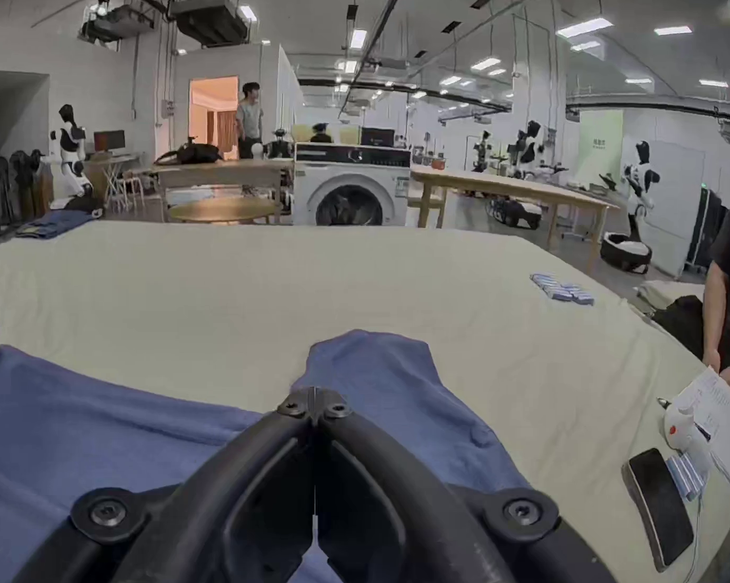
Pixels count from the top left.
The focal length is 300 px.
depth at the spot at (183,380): 25.0 cm
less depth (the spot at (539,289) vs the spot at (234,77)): the spot at (539,289)
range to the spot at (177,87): 442.3 cm
